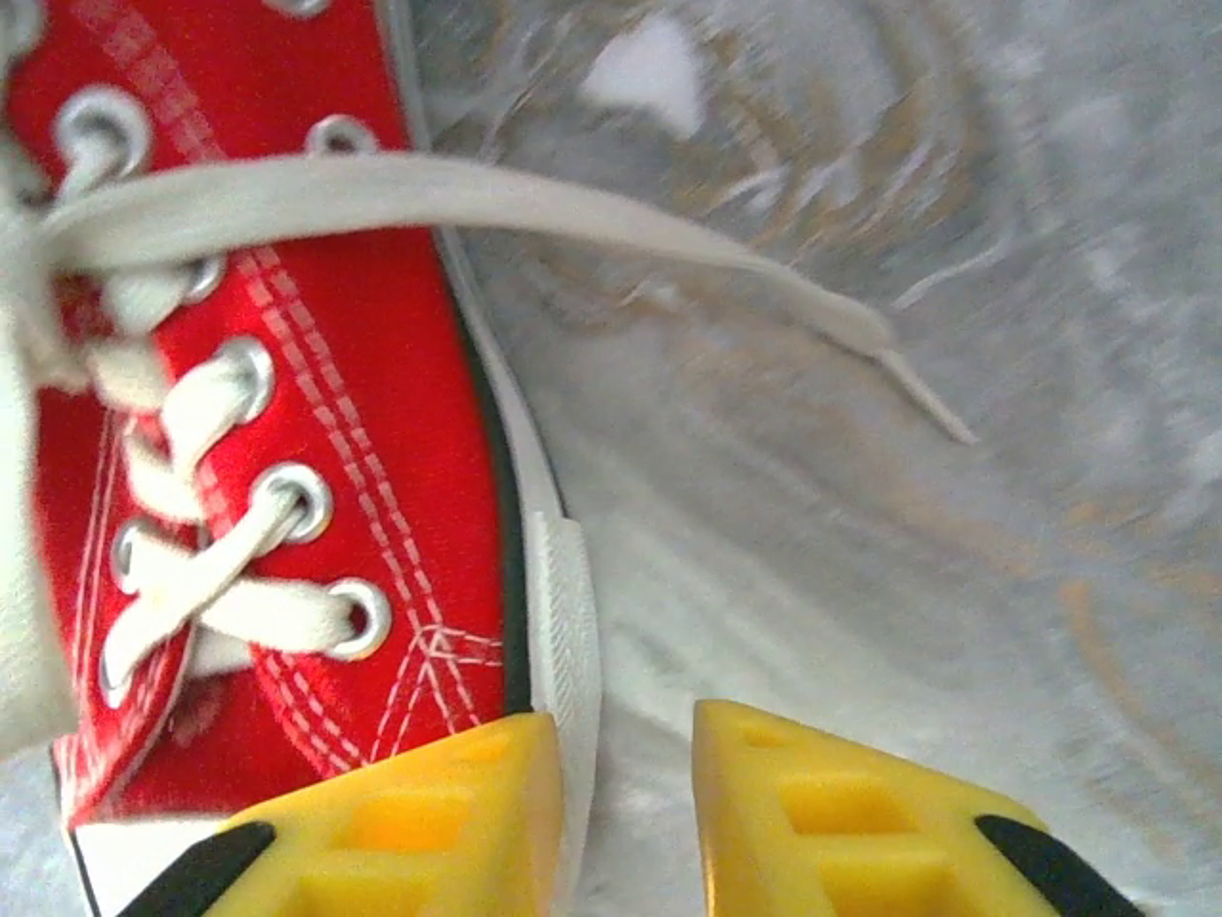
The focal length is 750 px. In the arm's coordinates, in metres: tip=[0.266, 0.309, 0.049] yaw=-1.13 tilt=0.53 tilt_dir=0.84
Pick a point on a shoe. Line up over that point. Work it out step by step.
Shoe: pixel (249, 383)
Going straight down, the gripper lands at: (663, 679)
Offset right in the picture: about -0.042 m
Offset up in the picture: about 0.045 m
Picture right, in the arm's axes = (cos(yaw), sin(yaw)) = (cos(-1.13), sin(-1.13)) = (0.427, -0.904)
Picture up, in the arm's axes = (-sin(yaw), cos(yaw)) = (0.904, 0.427)
Move = offset right * picture right + offset up * picture up = -0.042 * (0.427, -0.904) + 0.045 * (0.904, 0.427) = (0.023, 0.057) m
New position = tip + move = (0.266, 0.309) + (0.023, 0.057) = (0.289, 0.366) m
Length of the move = sqrt(0.023^2 + 0.057^2) = 0.061 m
Lined up already (within 0.02 m)? 0.061 >= 0.02, so no
